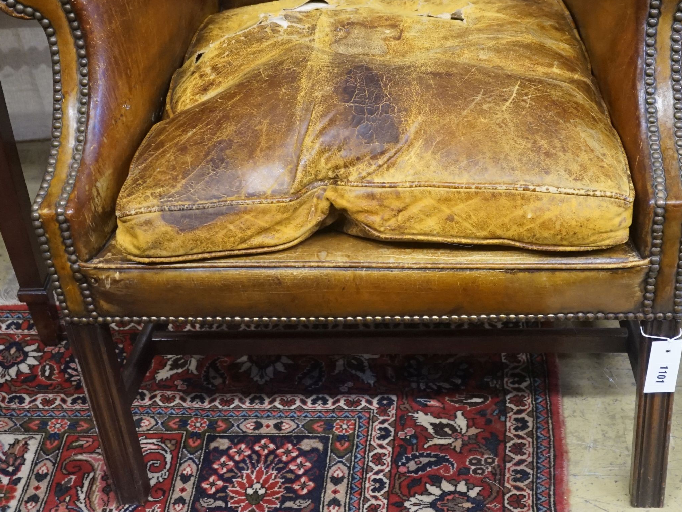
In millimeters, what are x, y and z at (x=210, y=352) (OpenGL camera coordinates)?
(-204, -150, -1625)

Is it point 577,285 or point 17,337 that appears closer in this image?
point 577,285

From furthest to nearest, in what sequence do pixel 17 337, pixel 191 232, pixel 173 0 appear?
1. pixel 17 337
2. pixel 173 0
3. pixel 191 232

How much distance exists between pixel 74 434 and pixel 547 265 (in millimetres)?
895

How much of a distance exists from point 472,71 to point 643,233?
323mm

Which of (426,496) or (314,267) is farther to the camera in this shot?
(426,496)

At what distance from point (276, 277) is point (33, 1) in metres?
0.46

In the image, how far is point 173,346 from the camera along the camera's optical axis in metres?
1.63

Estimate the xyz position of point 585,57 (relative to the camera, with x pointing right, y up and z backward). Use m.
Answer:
(0.36, 0.29, -1.50)

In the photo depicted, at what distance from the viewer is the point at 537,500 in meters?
1.56

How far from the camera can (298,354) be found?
1684 millimetres

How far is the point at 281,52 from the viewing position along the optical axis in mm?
1478

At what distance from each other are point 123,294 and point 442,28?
0.63 m

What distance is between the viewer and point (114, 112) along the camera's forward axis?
1.37 m

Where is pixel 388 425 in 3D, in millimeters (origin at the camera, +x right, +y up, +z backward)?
(79, -281, -1717)

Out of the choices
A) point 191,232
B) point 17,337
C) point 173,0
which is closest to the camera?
point 191,232

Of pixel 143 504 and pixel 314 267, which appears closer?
pixel 314 267

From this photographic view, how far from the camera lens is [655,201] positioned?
125cm

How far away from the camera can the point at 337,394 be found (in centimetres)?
178

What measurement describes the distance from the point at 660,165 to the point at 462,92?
269 mm

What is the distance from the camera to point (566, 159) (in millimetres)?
1264

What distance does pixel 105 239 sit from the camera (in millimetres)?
1379

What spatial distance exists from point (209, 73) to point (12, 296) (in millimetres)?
822
